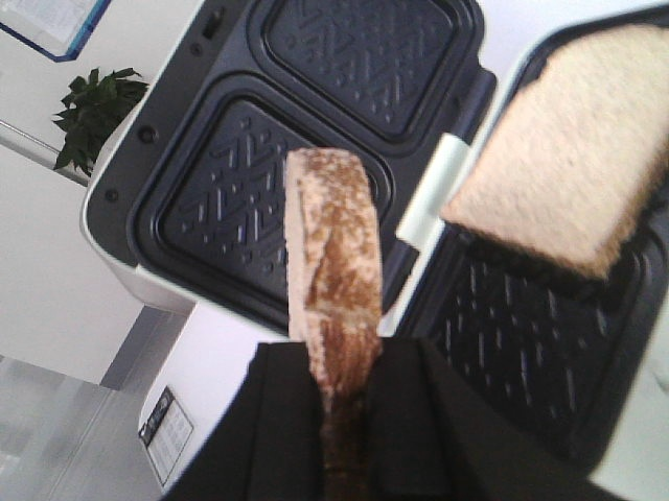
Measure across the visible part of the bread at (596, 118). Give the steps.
Real size ≈ 13.8 cm
Edge pixels: (521, 248), (651, 26)
Apparent size = √((651 − 521)² + (248 − 26)²) = 257 px
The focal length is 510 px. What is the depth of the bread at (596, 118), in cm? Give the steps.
Distance from the camera = focal length × real size ÷ apparent size = 510 × 13.8 ÷ 257 = 27.4 cm
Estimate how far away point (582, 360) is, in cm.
22.2
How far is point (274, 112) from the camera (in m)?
0.303
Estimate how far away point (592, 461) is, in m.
0.200
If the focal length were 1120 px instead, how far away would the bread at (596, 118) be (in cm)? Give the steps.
Distance from the camera = focal length × real size ÷ apparent size = 1120 × 13.8 ÷ 257 = 60.1 cm
